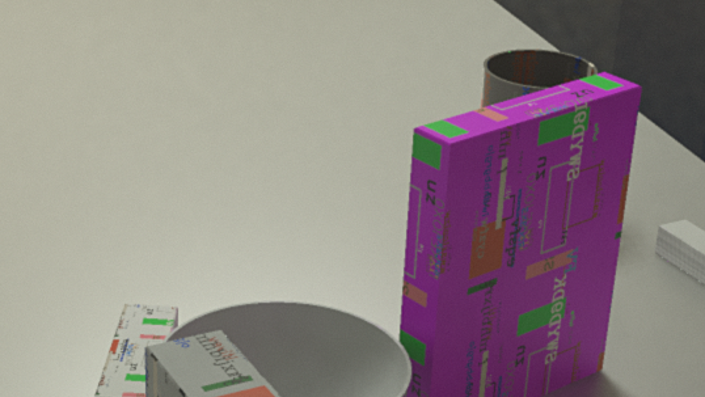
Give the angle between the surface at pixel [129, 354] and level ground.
roughly 0 degrees
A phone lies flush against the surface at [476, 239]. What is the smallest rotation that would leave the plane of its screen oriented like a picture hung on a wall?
roughly 0 degrees
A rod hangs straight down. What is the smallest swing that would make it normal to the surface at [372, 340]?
roughly 71 degrees
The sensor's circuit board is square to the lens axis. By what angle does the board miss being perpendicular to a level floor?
roughly 25 degrees
